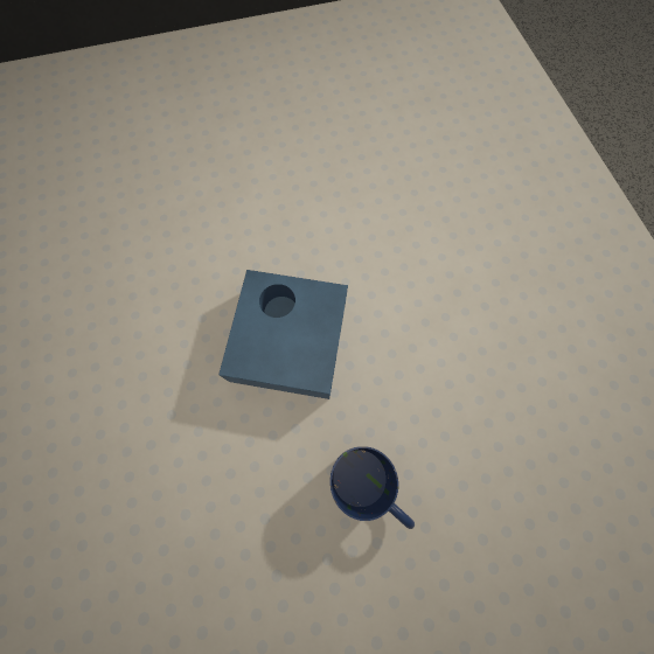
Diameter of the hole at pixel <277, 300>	0.044 m
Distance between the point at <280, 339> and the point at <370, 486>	0.201 m
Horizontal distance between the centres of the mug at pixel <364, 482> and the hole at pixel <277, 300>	0.227 m
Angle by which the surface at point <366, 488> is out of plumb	90 deg
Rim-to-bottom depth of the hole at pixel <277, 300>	0.040 m
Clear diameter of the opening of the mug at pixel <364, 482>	0.067 m
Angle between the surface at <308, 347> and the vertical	90 deg
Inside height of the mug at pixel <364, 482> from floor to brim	0.056 m
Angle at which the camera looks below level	72 deg
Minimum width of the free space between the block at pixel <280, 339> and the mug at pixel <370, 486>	0.062 m
